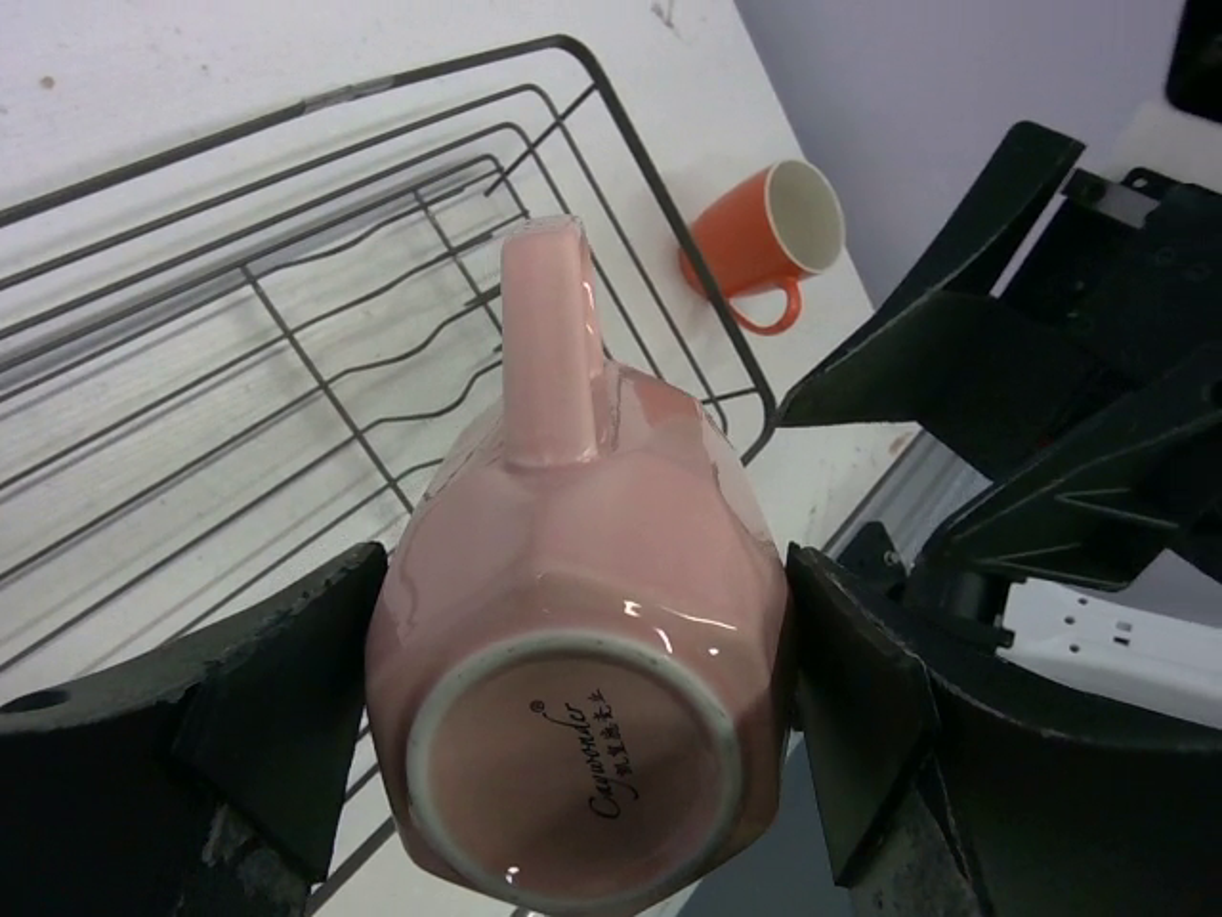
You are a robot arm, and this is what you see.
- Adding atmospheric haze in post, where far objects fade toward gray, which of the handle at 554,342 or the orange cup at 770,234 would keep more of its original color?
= the handle
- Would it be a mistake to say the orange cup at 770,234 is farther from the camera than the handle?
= no
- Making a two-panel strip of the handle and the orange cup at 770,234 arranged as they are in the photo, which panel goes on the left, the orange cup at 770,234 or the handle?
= the handle
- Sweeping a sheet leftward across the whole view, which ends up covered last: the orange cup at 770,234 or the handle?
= the handle
